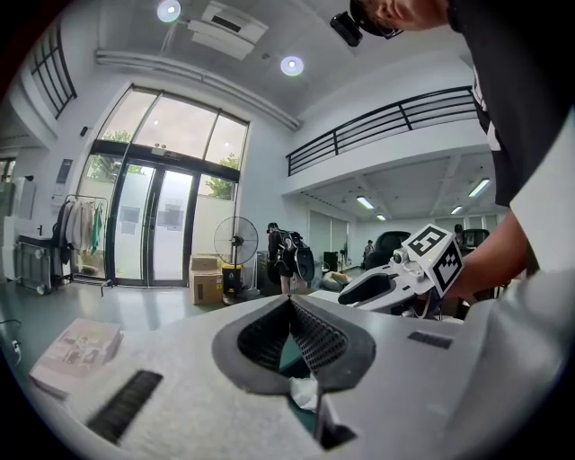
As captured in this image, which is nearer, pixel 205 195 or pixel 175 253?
pixel 175 253

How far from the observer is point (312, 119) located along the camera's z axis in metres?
3.532

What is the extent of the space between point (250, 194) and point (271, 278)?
2.046 m

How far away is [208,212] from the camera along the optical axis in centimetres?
278.6

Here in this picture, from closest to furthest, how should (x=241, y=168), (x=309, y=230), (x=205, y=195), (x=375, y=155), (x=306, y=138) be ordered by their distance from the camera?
(x=375, y=155) < (x=205, y=195) < (x=241, y=168) < (x=306, y=138) < (x=309, y=230)

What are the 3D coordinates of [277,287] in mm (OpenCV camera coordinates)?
(-218, 1195, 2651)

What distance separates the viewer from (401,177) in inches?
101.69

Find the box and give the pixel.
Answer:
(292, 356)

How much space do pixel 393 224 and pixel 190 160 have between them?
7.968 metres

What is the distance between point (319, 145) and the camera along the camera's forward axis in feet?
10.402

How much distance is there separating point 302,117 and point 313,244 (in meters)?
4.514

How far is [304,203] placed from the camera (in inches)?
178.35

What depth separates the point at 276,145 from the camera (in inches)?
149.91

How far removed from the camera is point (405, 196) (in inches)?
137.06

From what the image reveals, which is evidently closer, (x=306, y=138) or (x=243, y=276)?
(x=243, y=276)

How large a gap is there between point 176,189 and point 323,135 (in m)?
3.675

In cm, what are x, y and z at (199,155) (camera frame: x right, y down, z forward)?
(-204.7, -168.9, 258.4)

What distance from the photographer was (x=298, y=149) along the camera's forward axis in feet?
12.054
